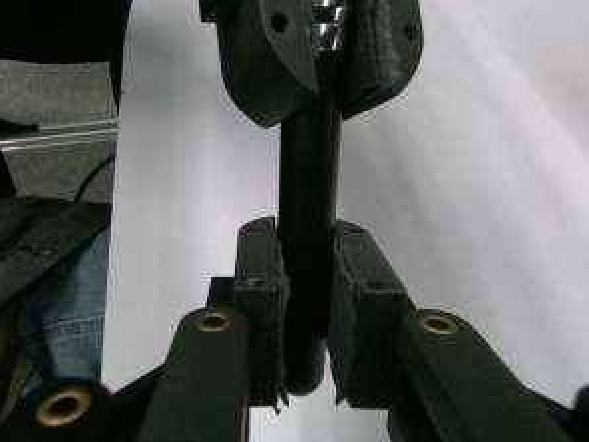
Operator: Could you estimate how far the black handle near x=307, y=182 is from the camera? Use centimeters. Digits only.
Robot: 8.6
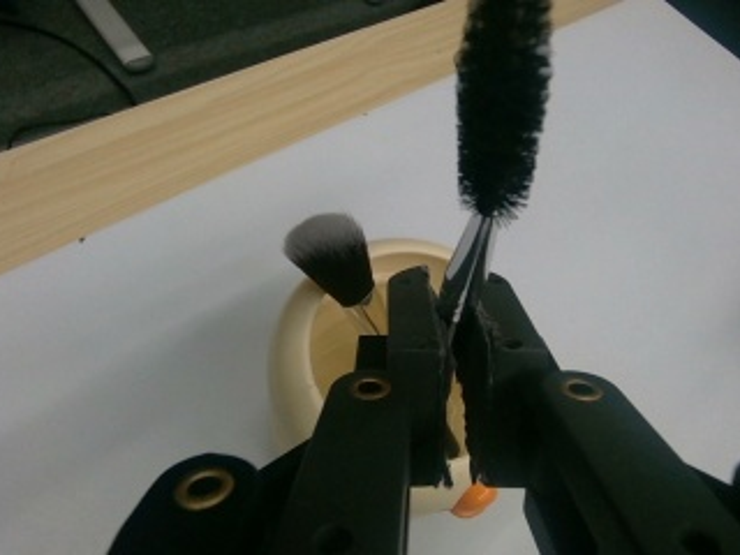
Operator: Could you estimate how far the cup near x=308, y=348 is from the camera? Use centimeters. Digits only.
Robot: 17.0
